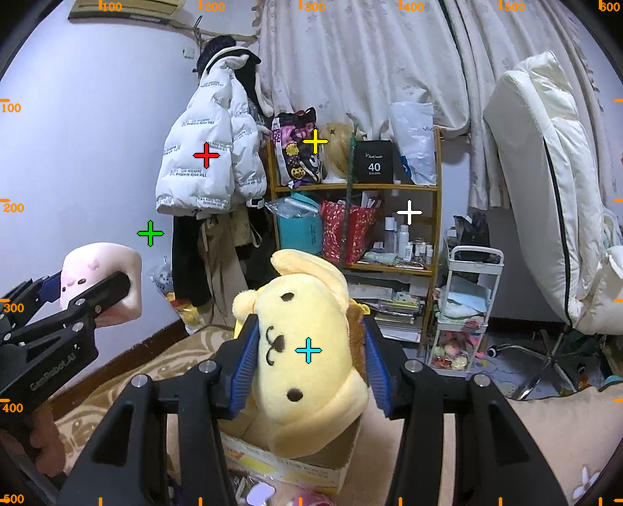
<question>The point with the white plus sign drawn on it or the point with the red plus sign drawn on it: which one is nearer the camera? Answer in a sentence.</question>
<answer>Pretty sure it's the point with the red plus sign drawn on it.</answer>
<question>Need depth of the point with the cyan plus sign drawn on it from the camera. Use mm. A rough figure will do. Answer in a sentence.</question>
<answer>That's 95 millimetres.</answer>
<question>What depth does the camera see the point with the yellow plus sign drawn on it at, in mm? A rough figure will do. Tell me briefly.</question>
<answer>947 millimetres from the camera.</answer>
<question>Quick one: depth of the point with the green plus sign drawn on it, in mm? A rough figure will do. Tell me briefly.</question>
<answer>Maybe 1042 millimetres.</answer>
